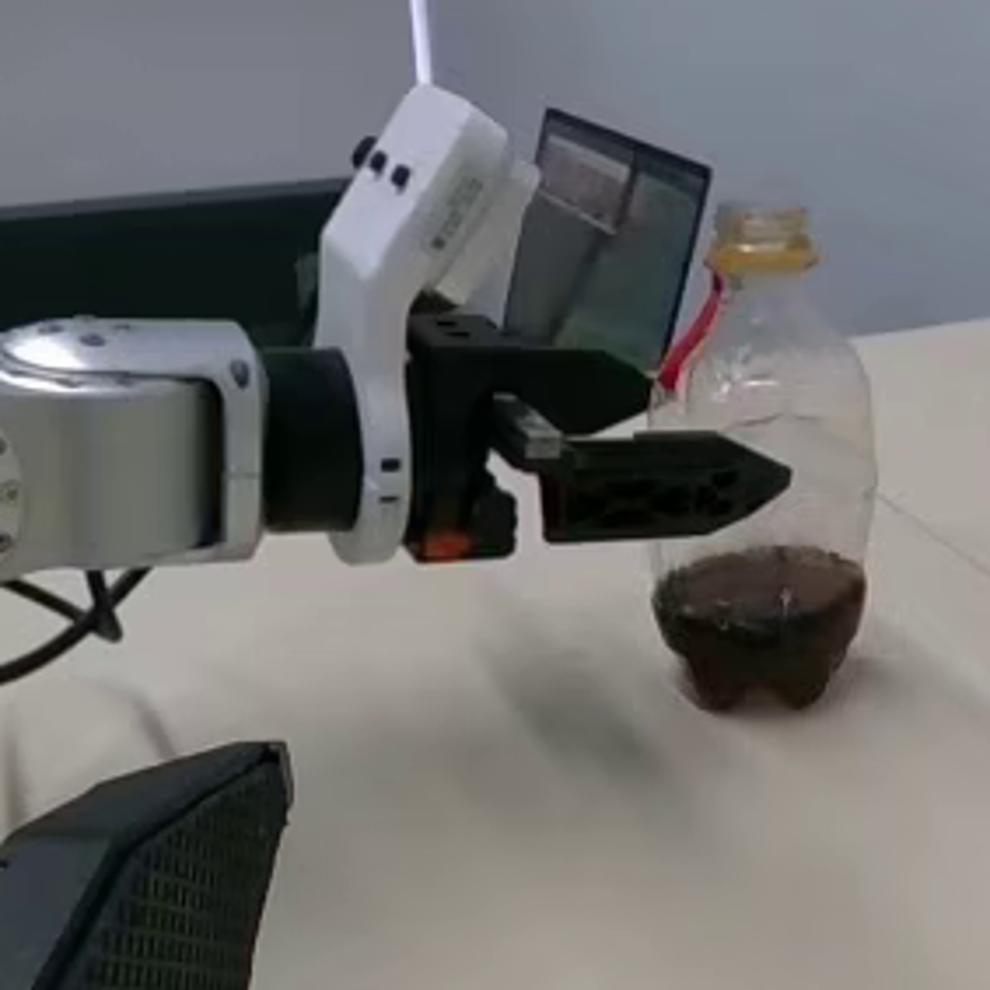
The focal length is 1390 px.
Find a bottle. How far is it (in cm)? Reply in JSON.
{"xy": [760, 599], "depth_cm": 42.4}
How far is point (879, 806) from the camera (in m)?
0.39
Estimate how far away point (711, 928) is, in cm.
35.0
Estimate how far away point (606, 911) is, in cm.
35.7
